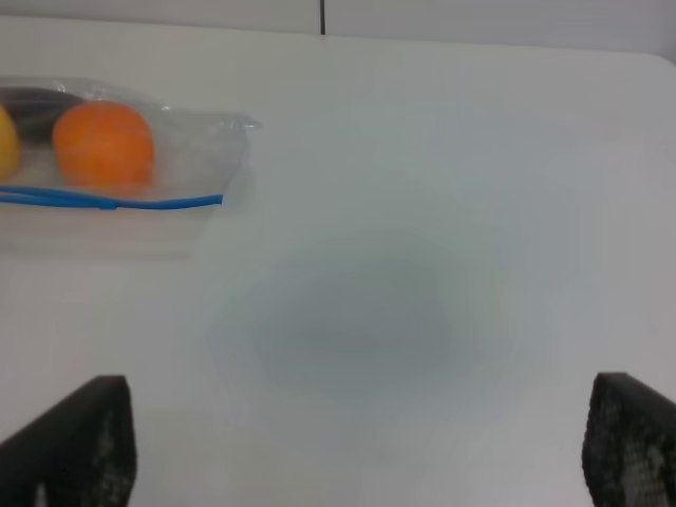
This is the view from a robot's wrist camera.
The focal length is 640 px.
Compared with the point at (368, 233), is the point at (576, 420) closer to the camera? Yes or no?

Yes

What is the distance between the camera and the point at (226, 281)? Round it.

Roughly 47 centimeters.

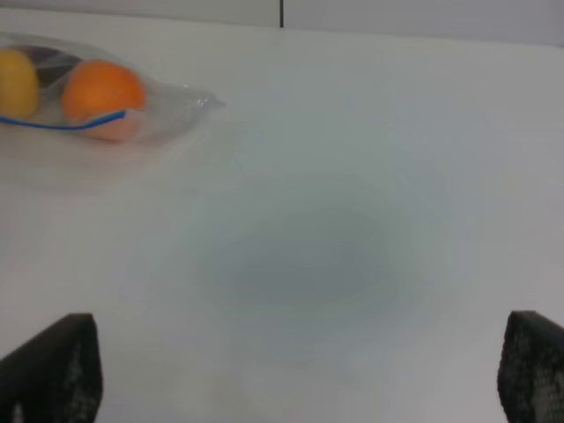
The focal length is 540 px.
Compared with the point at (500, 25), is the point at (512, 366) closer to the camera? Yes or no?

Yes

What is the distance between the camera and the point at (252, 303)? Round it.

Roughly 39 centimeters.

